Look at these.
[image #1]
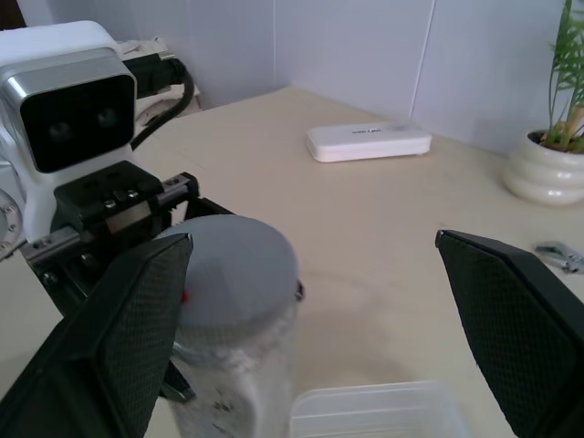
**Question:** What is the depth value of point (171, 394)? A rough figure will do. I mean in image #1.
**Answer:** approximately 12 cm

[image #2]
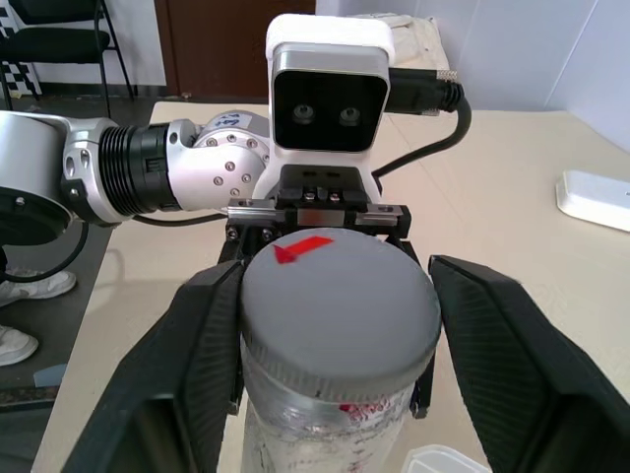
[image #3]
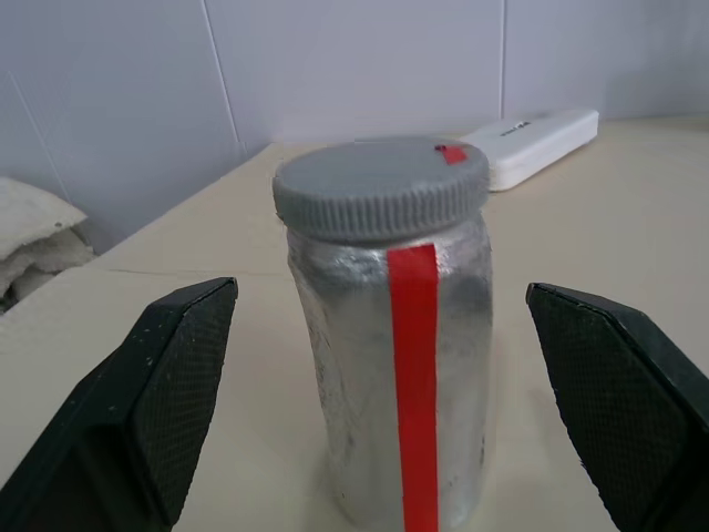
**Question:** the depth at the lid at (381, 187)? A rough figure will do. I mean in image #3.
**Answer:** approximately 8 cm

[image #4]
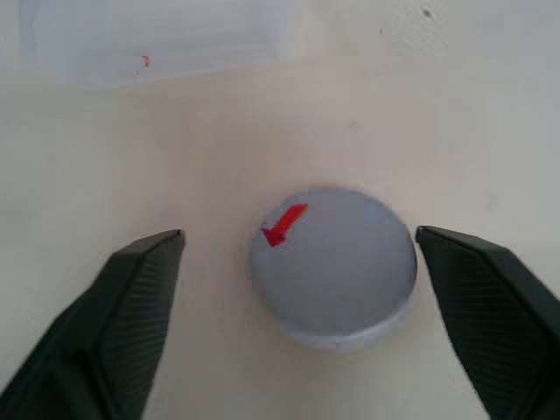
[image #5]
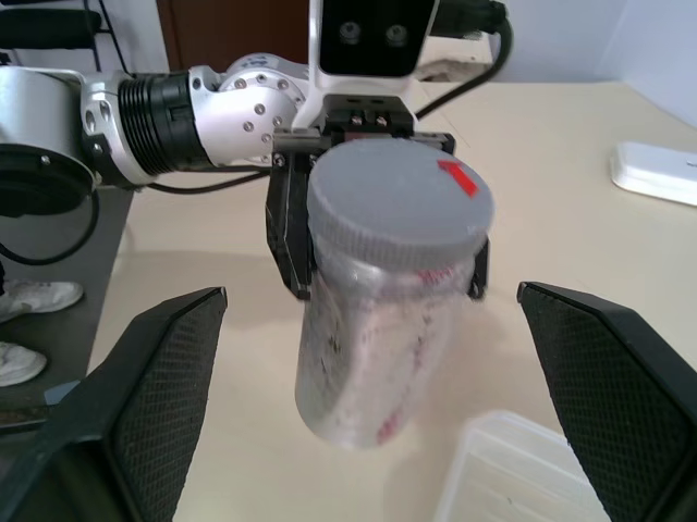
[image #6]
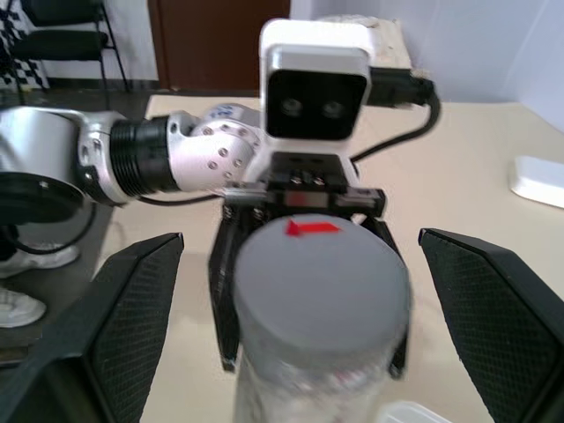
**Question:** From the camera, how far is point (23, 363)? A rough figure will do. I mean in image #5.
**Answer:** approximately 97 cm

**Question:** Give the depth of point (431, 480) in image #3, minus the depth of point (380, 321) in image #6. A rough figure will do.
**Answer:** 3 cm

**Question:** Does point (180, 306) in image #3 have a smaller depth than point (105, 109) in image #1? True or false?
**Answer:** true

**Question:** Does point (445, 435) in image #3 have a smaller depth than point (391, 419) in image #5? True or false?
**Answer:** true

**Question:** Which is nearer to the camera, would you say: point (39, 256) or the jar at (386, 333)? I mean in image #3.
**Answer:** the jar at (386, 333)

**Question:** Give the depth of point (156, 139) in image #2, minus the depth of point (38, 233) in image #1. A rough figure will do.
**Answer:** 7 cm

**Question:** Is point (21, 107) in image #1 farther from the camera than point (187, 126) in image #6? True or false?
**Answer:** false

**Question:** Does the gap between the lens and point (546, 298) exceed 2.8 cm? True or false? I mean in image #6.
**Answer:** true

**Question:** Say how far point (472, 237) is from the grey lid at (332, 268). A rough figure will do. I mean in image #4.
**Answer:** approximately 4 cm

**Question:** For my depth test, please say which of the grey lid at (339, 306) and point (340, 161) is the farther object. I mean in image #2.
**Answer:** point (340, 161)

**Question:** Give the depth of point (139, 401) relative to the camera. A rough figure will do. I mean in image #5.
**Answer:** approximately 6 cm

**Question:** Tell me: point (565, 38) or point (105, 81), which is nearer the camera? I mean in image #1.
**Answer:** point (105, 81)

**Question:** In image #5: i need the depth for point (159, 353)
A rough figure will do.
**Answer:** approximately 7 cm

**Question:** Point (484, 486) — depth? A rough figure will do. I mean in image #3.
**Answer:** approximately 14 cm

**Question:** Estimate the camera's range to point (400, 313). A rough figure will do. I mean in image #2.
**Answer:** approximately 9 cm

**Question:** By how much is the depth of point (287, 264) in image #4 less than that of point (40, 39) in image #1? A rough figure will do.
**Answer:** 3 cm

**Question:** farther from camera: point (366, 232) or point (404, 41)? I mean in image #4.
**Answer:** point (404, 41)

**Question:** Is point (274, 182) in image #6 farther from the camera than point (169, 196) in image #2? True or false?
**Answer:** false

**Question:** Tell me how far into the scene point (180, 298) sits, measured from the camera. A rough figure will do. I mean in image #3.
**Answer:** approximately 8 cm

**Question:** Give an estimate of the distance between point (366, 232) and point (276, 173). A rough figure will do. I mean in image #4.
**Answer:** approximately 5 cm

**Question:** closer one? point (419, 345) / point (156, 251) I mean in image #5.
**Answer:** point (419, 345)

